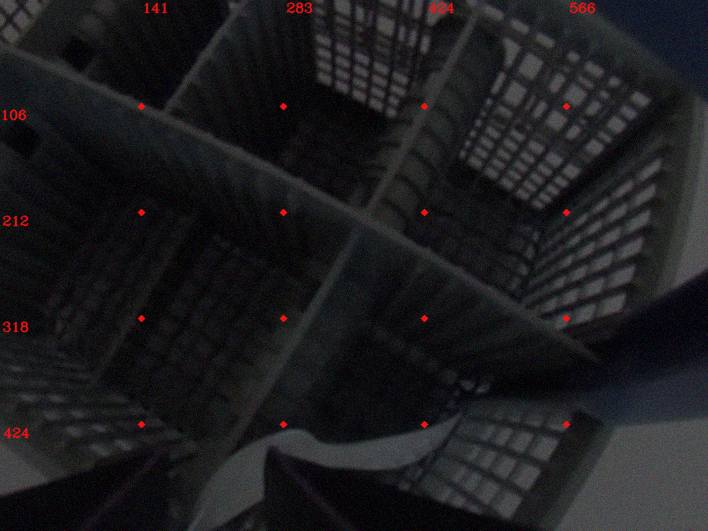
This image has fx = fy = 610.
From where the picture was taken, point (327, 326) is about 13.0 cm away.
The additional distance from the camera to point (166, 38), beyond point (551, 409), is 5.9 cm.
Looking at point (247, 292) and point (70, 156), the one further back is point (247, 292).
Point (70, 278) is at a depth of 21.2 cm.
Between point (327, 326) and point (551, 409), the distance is 5.3 cm.
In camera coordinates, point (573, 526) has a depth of 21.6 cm.
